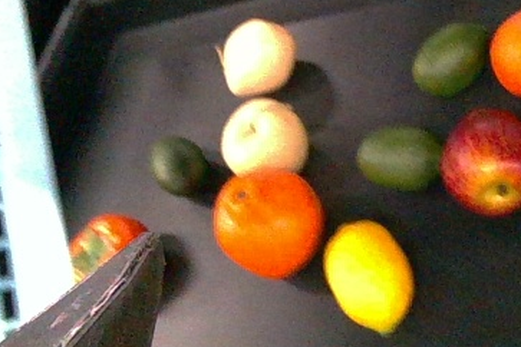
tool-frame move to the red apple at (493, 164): 10.5 centimeters right, then 17.4 centimeters down, then 29.2 centimeters forward.
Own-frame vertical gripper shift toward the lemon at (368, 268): Down.
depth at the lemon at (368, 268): 44.4 centimeters.
